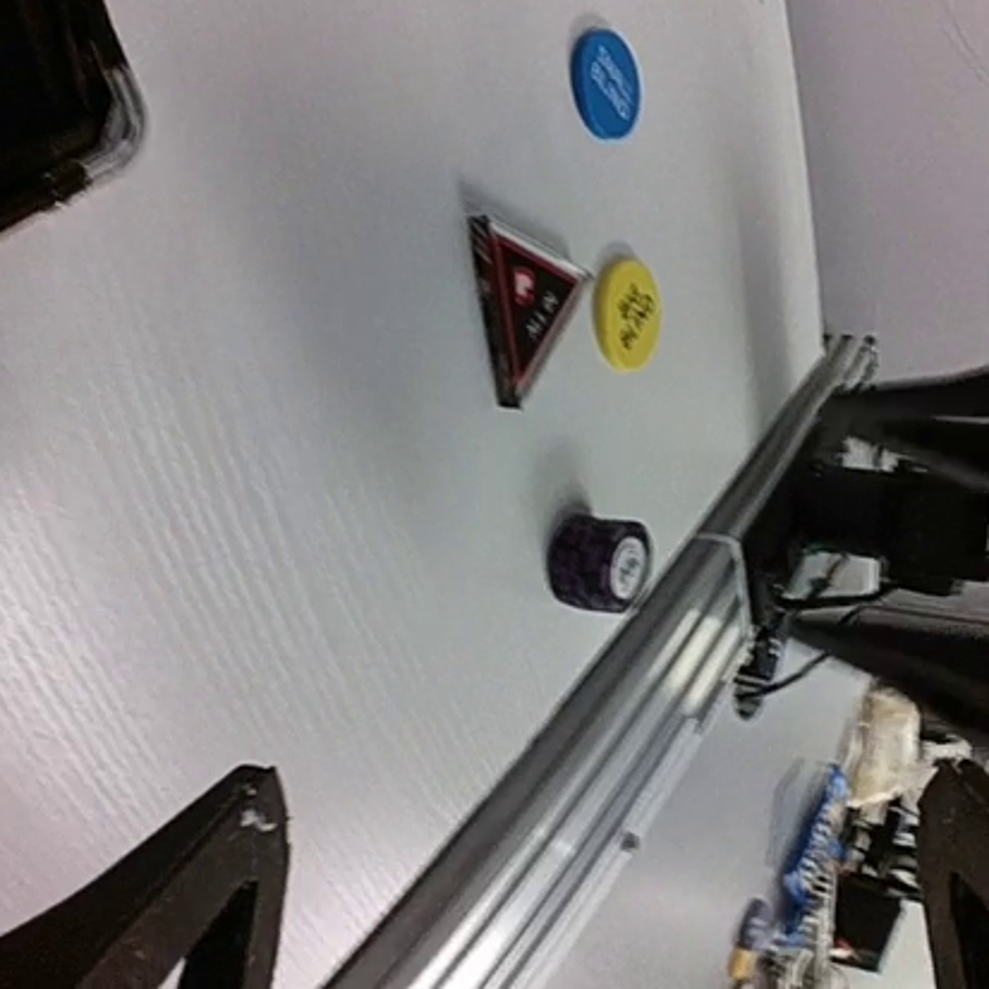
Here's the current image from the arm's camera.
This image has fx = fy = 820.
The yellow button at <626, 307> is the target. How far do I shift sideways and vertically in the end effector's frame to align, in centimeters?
Go 0.8cm to the right and 2.9cm down.
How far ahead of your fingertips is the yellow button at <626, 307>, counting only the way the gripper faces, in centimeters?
It's 28.4cm.
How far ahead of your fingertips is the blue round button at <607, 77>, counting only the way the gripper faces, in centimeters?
It's 30.3cm.
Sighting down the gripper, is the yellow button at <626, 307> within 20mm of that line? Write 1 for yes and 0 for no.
0
